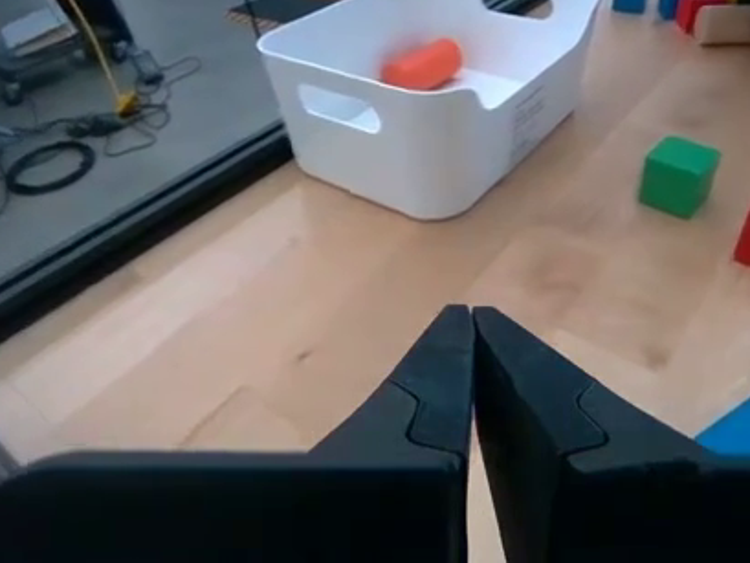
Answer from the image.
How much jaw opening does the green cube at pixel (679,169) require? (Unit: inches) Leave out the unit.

1.4

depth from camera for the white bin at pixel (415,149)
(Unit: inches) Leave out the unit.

11.8

